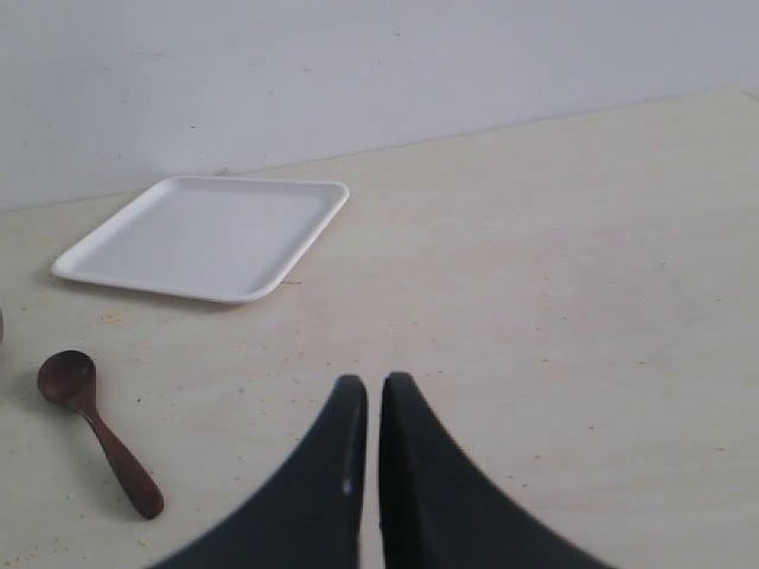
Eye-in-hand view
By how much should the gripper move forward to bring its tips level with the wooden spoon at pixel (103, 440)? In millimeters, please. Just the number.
219
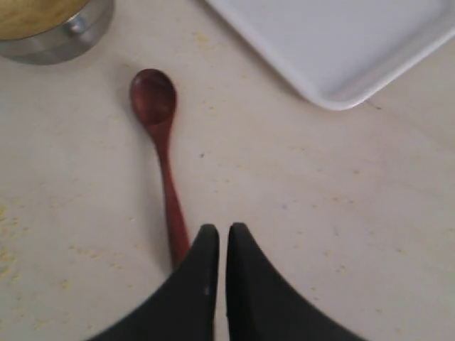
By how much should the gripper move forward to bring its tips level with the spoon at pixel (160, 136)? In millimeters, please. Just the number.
175
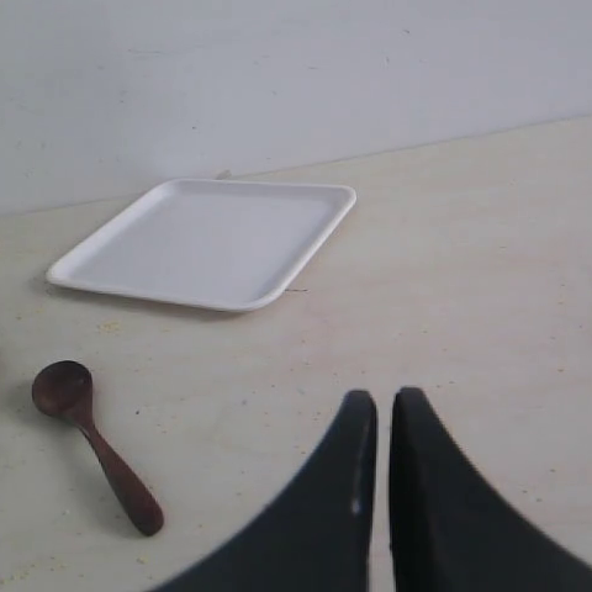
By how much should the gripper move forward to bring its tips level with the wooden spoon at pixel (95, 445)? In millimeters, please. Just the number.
226
